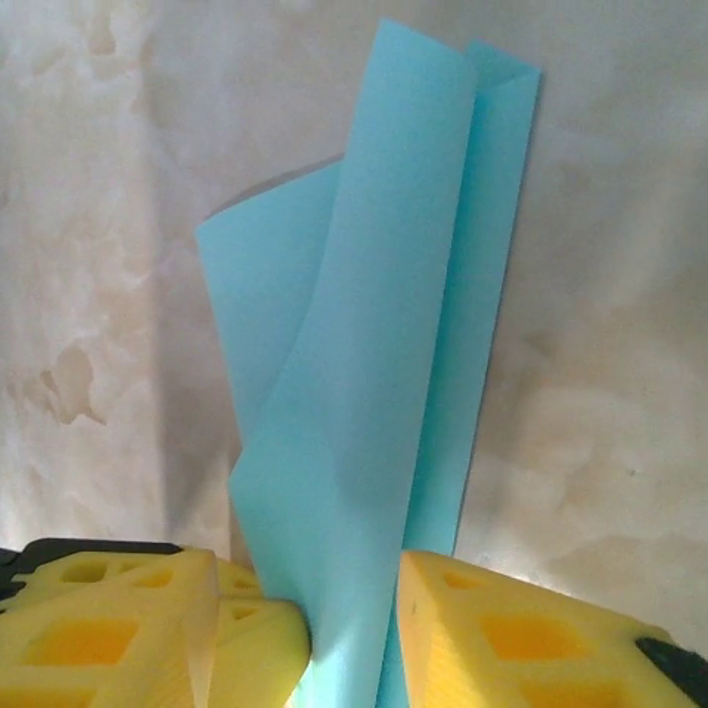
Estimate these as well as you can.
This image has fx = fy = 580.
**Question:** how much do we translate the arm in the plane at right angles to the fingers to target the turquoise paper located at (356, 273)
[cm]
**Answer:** Shift it 0.8 cm right and 4.2 cm up.

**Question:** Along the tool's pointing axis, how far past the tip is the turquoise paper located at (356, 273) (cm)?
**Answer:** Something like 2.8 cm.

